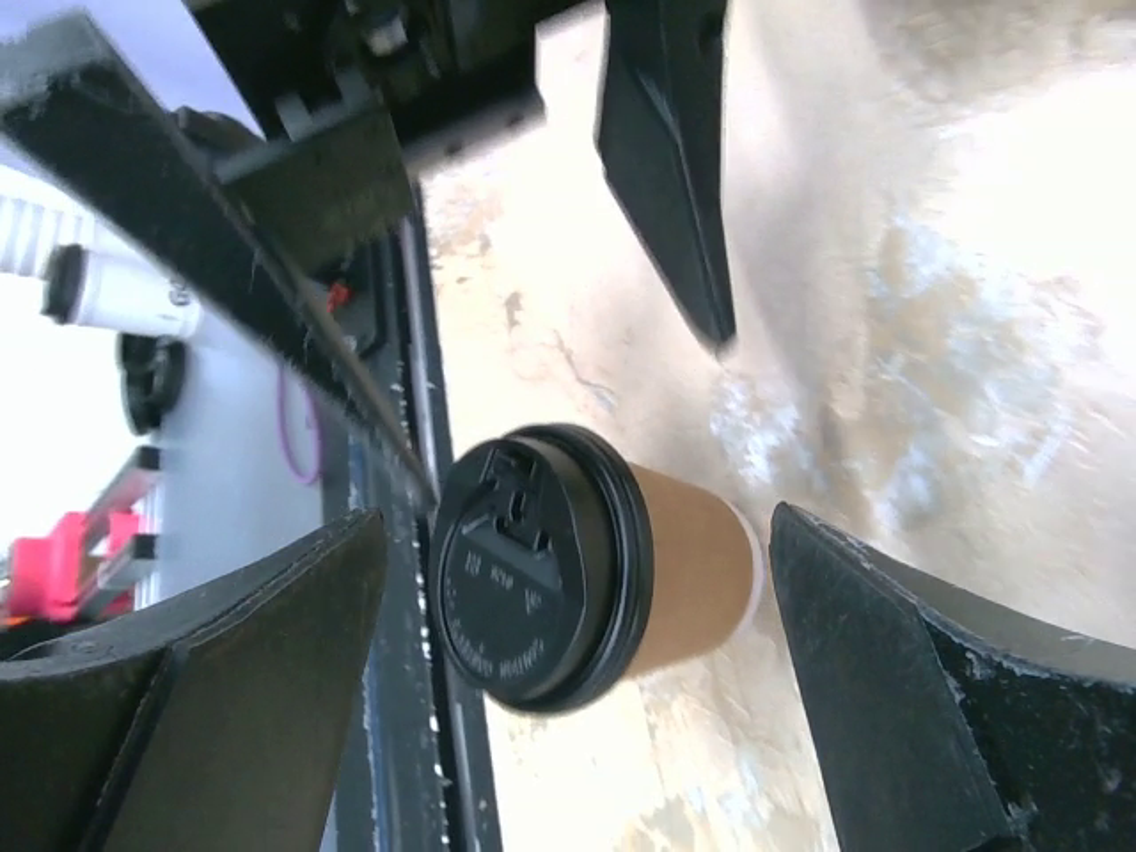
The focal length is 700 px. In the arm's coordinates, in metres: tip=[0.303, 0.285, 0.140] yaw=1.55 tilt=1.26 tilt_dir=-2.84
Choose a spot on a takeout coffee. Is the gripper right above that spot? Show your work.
Takeout coffee: pixel (593, 568)
Where the gripper would land: (845, 557)
Gap right in the image ≈ -0.024 m
Gap up in the image ≈ -0.007 m
Image right, in the arm's axes = (cos(yaw), sin(yaw)) = (cos(1.55), sin(1.55)) = (0.021, 1.000)
Image up, in the arm's axes = (-sin(yaw), cos(yaw)) = (-1.000, 0.021)
Move = gap right * image right + gap up * image up = -0.024 * (0.021, 1.000) + (-0.007) * (-1.000, 0.021) = (0.006, -0.024) m
Goal = tip + move = (0.303, 0.285) + (0.006, -0.024) = (0.309, 0.261) m
Length of the move = sqrt(0.006^2 + (-0.024)^2) = 0.025 m
Lined up (within 0.02 m)? 0.025 >= 0.02, so no
